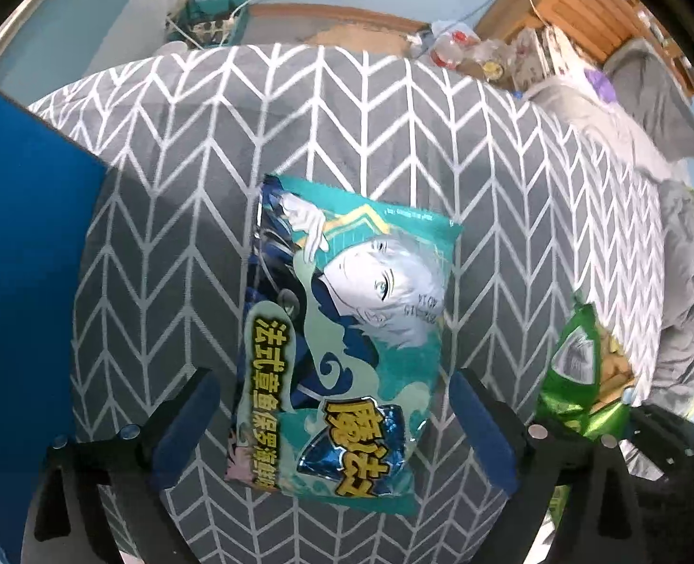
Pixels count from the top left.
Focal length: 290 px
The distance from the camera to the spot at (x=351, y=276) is 11.8 centimeters.
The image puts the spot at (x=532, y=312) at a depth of 14.4 centimeters.
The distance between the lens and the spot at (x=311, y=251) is 11.8 centimeters.
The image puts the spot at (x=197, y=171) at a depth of 11.7 centimeters.
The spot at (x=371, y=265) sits 11.9 centimeters from the camera.
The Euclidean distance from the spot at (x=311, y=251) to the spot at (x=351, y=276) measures 1.9 centimeters.
